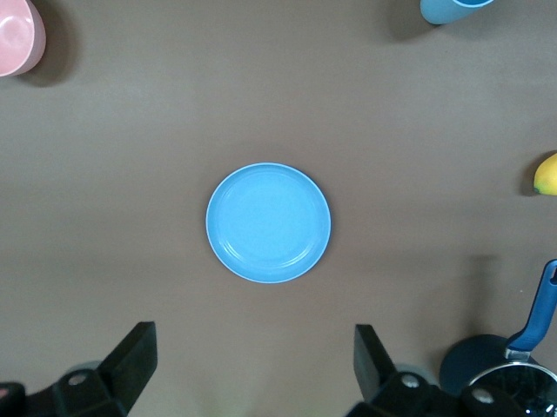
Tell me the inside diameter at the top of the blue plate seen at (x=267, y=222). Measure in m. 0.19 m
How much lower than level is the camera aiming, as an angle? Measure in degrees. 77°
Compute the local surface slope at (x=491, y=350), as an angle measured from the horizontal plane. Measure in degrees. 86°
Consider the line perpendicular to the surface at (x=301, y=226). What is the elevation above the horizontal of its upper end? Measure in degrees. 88°
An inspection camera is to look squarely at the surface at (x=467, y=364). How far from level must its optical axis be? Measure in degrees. 2°
